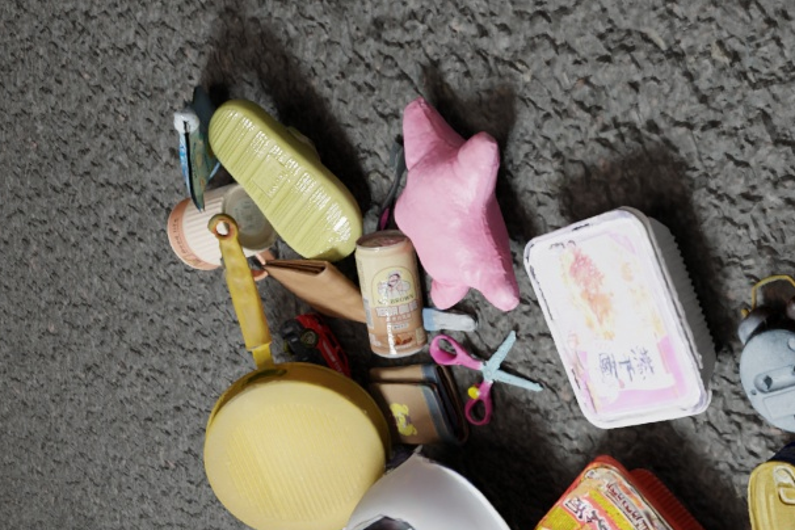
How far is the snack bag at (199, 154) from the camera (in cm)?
123.6
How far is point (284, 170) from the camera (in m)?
1.16
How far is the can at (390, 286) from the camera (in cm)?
118.4
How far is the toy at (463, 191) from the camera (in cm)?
107.7
